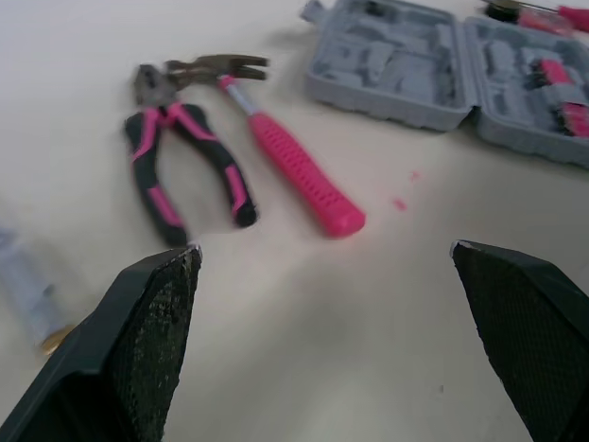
The photo places pixel <271, 267> at a depth of 17.3 centimetres.
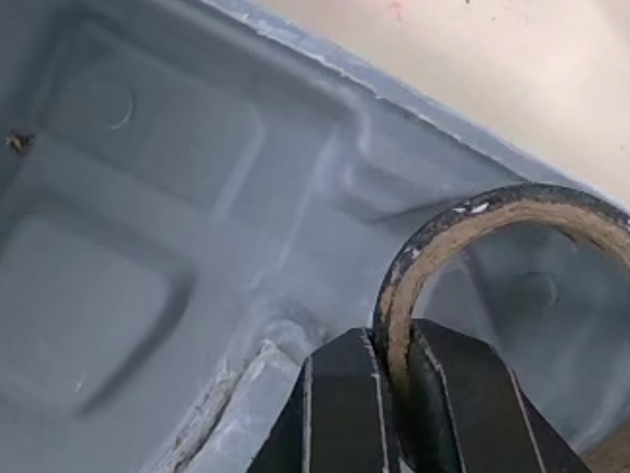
The photo places pixel <298, 412> at a depth of 7.4 centimetres.
